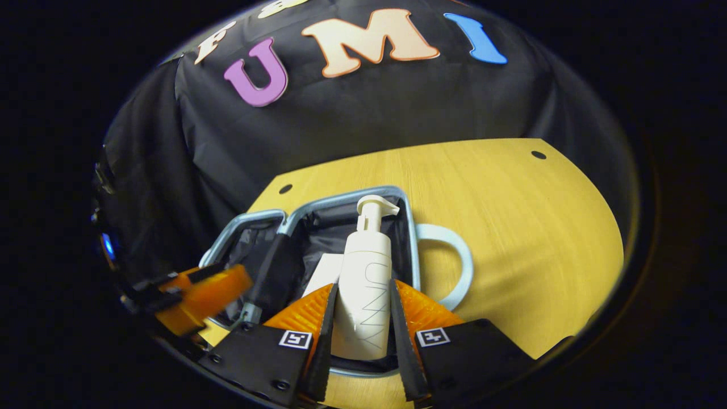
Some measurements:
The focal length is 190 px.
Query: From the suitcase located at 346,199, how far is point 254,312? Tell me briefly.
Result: About 26.8cm, straight-line.
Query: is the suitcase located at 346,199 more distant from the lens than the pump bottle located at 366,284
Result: Yes.
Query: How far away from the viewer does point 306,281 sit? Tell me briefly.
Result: 27.3cm, roughly.
